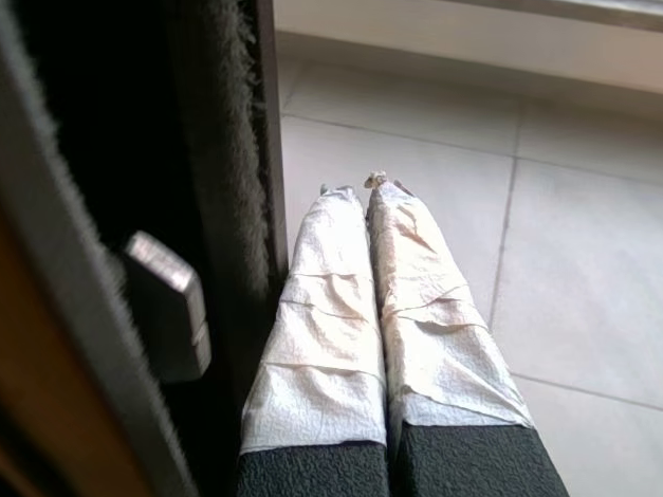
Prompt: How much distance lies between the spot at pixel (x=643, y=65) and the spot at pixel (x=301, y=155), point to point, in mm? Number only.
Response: 857

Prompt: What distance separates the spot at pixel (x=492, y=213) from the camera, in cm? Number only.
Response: 157

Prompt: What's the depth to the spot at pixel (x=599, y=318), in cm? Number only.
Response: 140

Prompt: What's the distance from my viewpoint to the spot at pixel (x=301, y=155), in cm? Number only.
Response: 163

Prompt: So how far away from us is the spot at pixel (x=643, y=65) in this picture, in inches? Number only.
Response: 66

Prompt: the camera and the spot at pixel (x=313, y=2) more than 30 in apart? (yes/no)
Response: Yes.

